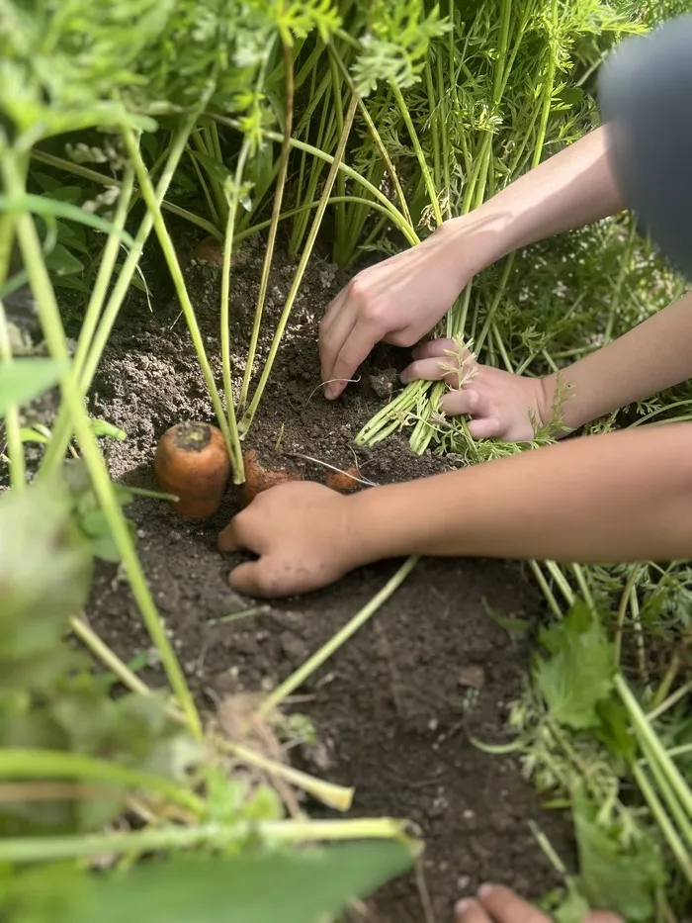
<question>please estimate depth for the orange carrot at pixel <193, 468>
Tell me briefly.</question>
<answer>The depth is 702 millimetres.</answer>
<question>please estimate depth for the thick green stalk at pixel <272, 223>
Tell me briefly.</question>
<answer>The depth is 715 millimetres.</answer>
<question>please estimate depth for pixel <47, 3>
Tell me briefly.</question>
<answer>The depth is 537 millimetres.</answer>
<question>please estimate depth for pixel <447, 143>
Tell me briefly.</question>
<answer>The depth is 803 millimetres.</answer>
